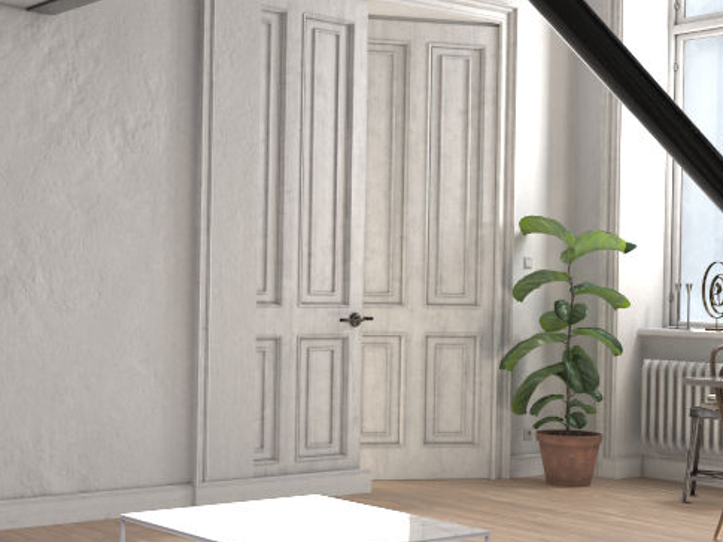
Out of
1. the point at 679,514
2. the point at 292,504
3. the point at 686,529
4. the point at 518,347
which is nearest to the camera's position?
the point at 292,504

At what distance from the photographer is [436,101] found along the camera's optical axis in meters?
8.23

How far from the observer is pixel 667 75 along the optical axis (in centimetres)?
886

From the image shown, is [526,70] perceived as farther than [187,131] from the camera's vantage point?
Yes

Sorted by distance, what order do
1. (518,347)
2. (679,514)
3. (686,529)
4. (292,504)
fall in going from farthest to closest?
1. (518,347)
2. (679,514)
3. (686,529)
4. (292,504)

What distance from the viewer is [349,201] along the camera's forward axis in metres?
7.55

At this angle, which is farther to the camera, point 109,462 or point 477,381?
point 477,381

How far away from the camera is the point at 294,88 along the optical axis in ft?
23.9

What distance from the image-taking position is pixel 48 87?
245 inches

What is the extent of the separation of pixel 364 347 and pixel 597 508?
5.52ft

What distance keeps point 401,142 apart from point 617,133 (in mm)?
1411

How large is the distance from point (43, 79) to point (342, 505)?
2751 mm

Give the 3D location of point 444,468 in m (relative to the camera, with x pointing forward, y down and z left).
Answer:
(8.21, 1.21, -0.51)

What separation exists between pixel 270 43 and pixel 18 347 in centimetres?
222

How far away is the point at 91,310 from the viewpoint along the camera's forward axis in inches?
251

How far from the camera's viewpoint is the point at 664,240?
884 centimetres

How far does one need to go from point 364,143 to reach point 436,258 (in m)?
0.99

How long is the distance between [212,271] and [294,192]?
0.72 m

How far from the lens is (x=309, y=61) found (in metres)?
7.37

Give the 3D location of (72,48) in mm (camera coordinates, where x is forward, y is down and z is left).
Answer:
(6312, -1081, 1397)

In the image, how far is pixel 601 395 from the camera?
26.7 ft

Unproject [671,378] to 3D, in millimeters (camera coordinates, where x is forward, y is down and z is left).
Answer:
(8335, 663, -1878)

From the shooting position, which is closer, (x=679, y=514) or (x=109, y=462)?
(x=109, y=462)
